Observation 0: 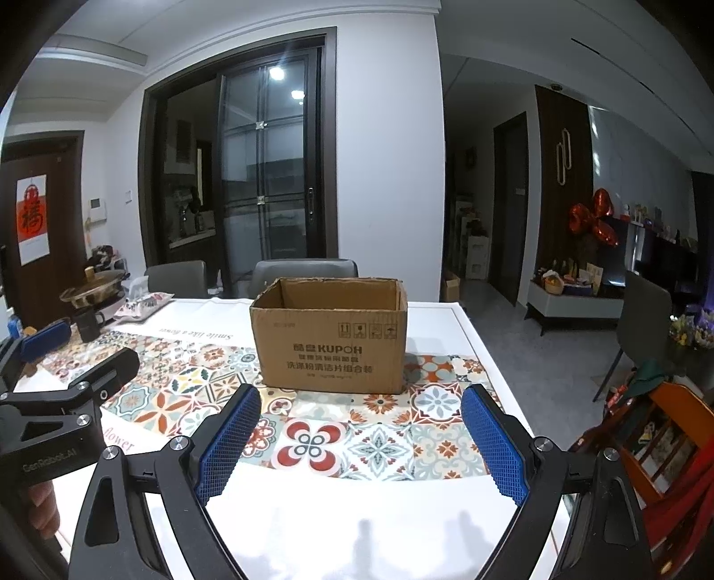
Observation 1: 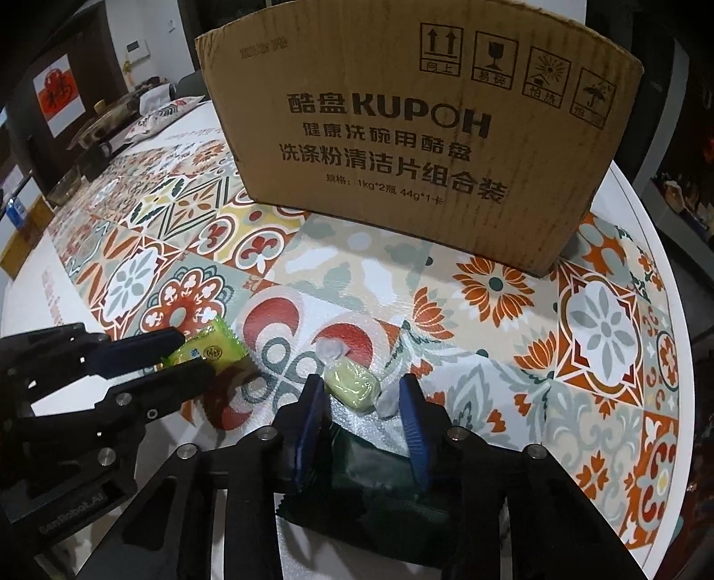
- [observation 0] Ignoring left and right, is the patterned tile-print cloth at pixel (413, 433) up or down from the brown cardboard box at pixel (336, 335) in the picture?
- down
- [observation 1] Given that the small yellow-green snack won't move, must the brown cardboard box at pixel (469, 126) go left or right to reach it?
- left
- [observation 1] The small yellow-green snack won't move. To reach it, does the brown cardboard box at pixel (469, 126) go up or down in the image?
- down
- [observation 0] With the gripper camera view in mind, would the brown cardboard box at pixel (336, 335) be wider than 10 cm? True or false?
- true
